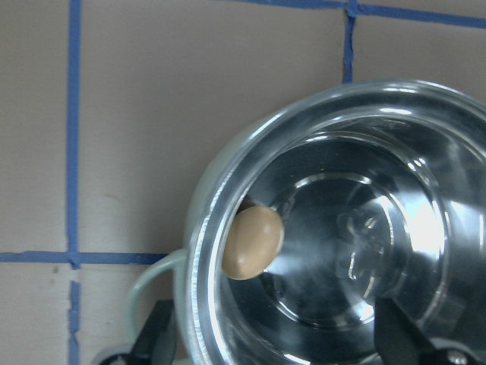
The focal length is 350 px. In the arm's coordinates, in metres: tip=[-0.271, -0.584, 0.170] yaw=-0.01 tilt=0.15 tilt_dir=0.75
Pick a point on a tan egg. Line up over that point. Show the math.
Tan egg: at (255, 235)
Where the gripper would land: (250, 264)
Offset right in the picture ≈ 0.005 m
Offset up in the picture ≈ 0.020 m
Picture right, in the arm's axes = (cos(yaw), sin(yaw)) = (cos(-0.01), sin(-0.01)) = (1.000, -0.010)
Picture up, in the arm's axes = (-sin(yaw), cos(yaw)) = (0.010, 1.000)
Move = offset right × picture right + offset up × picture up = 0.005 × (1.000, -0.010) + 0.020 × (0.010, 1.000) = (0.005, 0.020) m
New position = tip + move = (-0.271, -0.584) + (0.005, 0.020) = (-0.266, -0.564) m
Distance to move = √(0.005² + 0.020²) = 0.021 m
Lined up already (within 0.02 m)? 0.021 ≥ 0.02, so no
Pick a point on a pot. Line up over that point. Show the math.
Pot: at (370, 169)
Where the gripper would land: (250, 264)
Offset right in the picture ≈ 0.105 m
Offset up in the picture ≈ 0.067 m
Picture right, in the arm's axes = (cos(yaw), sin(yaw)) = (cos(-0.01), sin(-0.01)) = (1.000, -0.010)
Picture up, in the arm's axes = (-sin(yaw), cos(yaw)) = (0.010, 1.000)
Move = offset right × picture right + offset up × picture up = 0.105 × (1.000, -0.010) + 0.067 × (0.010, 1.000) = (0.106, 0.066) m
New position = tip + move = (-0.271, -0.584) + (0.106, 0.066) = (-0.165, -0.518) m
Distance to move = √(0.106² + 0.066²) = 0.125 m
Lined up already (within 0.02 m)? 0.125 ≥ 0.02, so no
